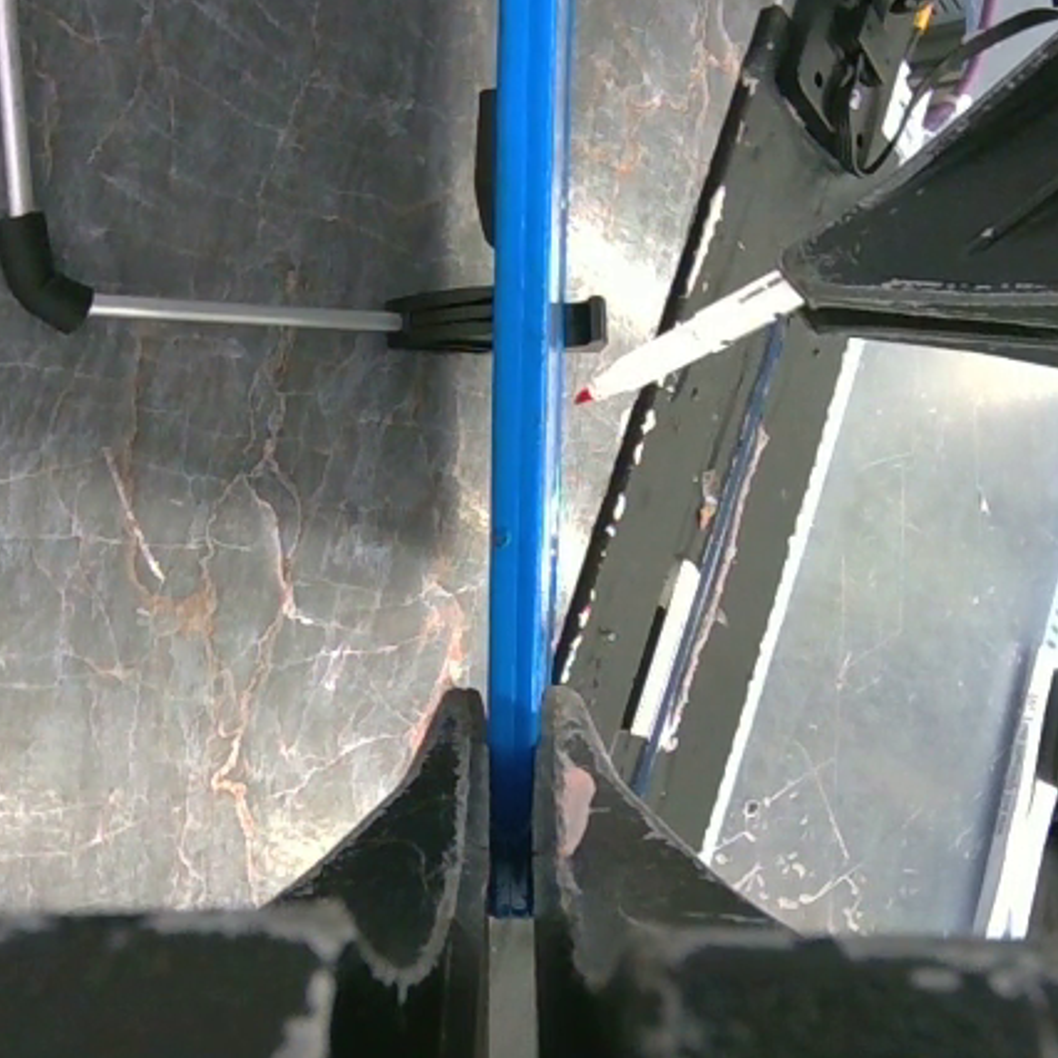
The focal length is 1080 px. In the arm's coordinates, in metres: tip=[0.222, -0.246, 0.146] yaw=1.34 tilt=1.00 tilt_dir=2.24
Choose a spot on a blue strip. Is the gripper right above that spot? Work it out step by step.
Blue strip: at (522, 371)
Spot straight below the gripper: (101, 594)
Offset right in the image ≈ -0.021 m, ignoring height (the point only appears right of the landing spot because of the viewpoint)
Offset up in the image ≈ 0.046 m
Image right, in the arm's axes = (cos(yaw), sin(yaw)) = (cos(1.34), sin(1.34)) = (0.229, 0.973)
Image up, in the arm's axes = (-sin(yaw), cos(yaw)) = (-0.973, 0.229)
Move = offset right * image right + offset up * image up = -0.021 * (0.229, 0.973) + 0.046 * (-0.973, 0.229) = (-0.050, -0.010) m
Target = tip + move = (0.222, -0.246) + (-0.050, -0.010) = (0.172, -0.256) m
Length of the move = sqrt((-0.050)^2 + (-0.010)^2) = 0.051 m
Lined up (within 0.02 m)? 0.051 >= 0.02, so no
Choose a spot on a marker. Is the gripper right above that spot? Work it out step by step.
Marker: at (763, 301)
Spot straight below the gripper: (101, 594)
Offset right in the image ≈ 0.108 m
Offset up in the image ≈ 0.064 m
Image right, in the arm's axes = (cos(yaw), sin(yaw)) = (cos(1.34), sin(1.34)) = (0.229, 0.973)
Image up, in the arm's axes = (-sin(yaw), cos(yaw)) = (-0.973, 0.229)
Move = offset right * image right + offset up * image up = 0.108 * (0.229, 0.973) + 0.064 * (-0.973, 0.229) = (-0.038, 0.120) m
Target = tip + move = (0.222, -0.246) + (-0.038, 0.120) = (0.184, -0.126) m
Length of the move = sqrt((-0.038)^2 + 0.120^2) = 0.126 m
Lined up (within 0.02 m)? 0.126 >= 0.02, so no
